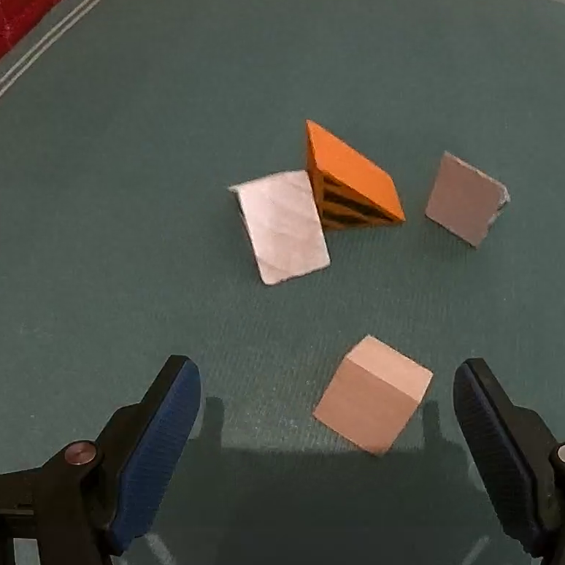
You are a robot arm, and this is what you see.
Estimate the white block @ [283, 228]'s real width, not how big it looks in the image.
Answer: approx. 2.9 centimeters
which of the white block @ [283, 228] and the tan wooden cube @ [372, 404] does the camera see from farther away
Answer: the white block
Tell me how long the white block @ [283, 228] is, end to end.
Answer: approx. 4.1 centimeters
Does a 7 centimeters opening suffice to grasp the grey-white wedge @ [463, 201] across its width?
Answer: yes
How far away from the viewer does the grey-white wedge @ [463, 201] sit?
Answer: approx. 18.0 centimeters
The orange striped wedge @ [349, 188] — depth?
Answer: approx. 17.4 centimeters
